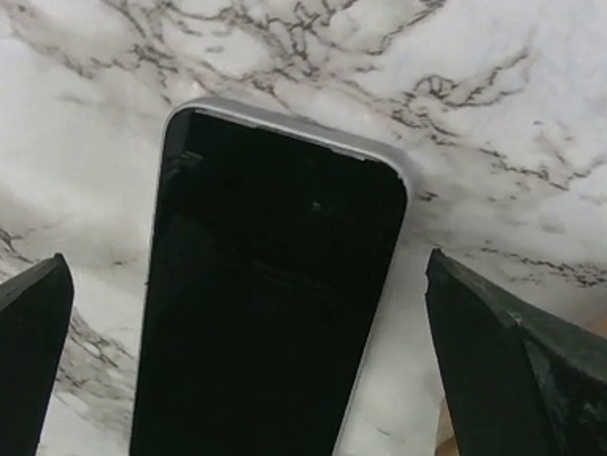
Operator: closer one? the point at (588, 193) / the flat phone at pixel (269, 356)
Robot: The point at (588, 193).
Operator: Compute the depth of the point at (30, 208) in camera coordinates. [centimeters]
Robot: Around 20.8 cm.
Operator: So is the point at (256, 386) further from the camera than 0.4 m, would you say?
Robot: No.
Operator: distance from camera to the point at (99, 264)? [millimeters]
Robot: Around 208 mm.
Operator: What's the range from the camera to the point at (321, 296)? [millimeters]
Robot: Around 177 mm.
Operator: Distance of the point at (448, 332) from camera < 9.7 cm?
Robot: No.
